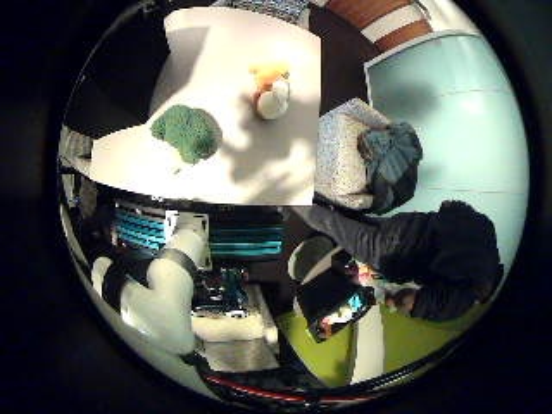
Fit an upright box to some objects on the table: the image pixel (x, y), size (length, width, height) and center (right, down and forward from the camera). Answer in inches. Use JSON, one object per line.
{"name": "orange and white toy", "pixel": [271, 95], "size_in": [6.1, 3.7, 3.8], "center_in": [-0.9, -11.1, 9.6]}

